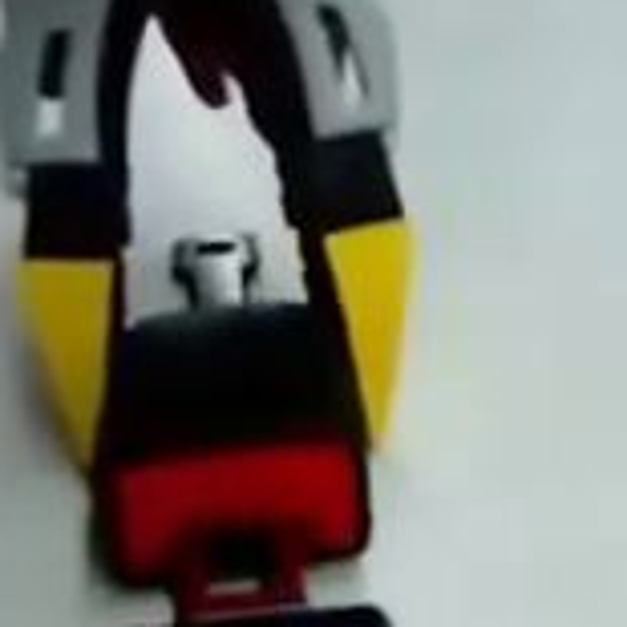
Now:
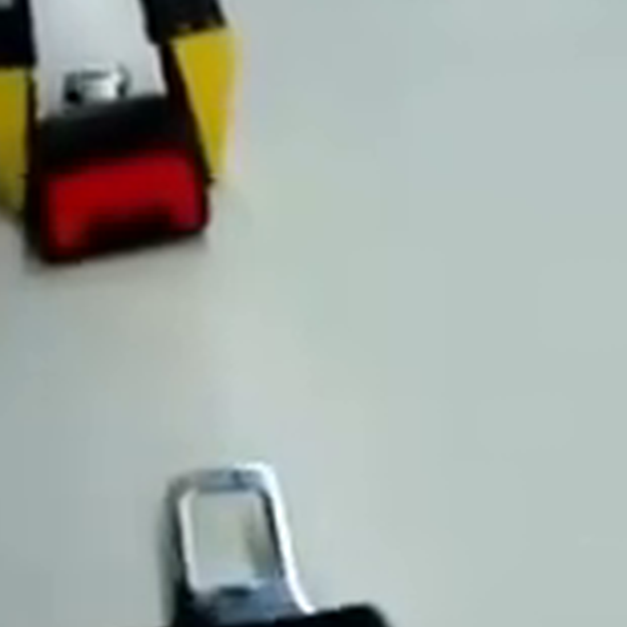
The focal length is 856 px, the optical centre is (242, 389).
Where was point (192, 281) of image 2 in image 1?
out of view
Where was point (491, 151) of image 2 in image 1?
out of view
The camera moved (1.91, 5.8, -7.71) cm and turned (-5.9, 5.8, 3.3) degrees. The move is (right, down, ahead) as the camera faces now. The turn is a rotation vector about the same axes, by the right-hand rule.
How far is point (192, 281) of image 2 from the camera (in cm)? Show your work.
Match in image 1: out of view, so can't triangulate
Depth ≈ 23.2 cm
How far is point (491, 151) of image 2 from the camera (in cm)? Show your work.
Match in image 1: out of view, so can't triangulate
Depth ≈ 28.5 cm
